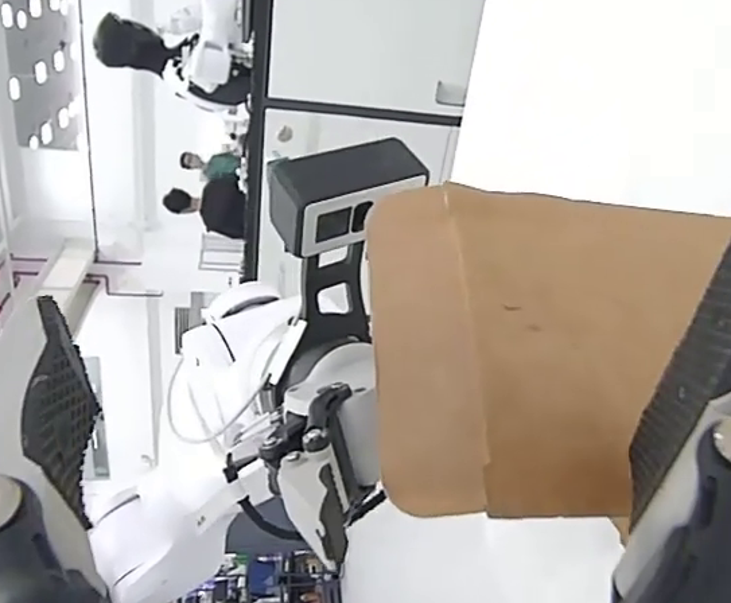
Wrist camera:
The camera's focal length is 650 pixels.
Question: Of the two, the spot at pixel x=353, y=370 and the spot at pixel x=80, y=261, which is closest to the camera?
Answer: The spot at pixel x=353, y=370.

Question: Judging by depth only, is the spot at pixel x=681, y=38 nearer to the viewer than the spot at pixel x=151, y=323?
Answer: Yes.

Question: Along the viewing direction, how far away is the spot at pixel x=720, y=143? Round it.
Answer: 28 cm.

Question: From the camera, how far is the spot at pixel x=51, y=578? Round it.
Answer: 7 cm.

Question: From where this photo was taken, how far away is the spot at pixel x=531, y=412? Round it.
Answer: 12 cm.

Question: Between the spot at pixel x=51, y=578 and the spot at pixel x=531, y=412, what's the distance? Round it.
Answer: 8 cm.

